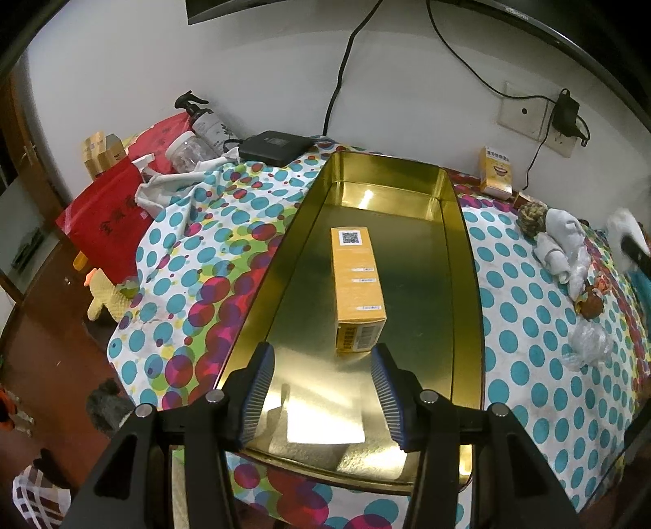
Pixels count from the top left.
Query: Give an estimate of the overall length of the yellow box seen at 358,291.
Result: 3.8 inches
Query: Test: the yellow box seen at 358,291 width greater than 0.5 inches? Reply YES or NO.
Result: YES
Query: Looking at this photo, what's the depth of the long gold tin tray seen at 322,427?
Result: 6.0 inches
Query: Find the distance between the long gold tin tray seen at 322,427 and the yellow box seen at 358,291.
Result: 3.9 inches
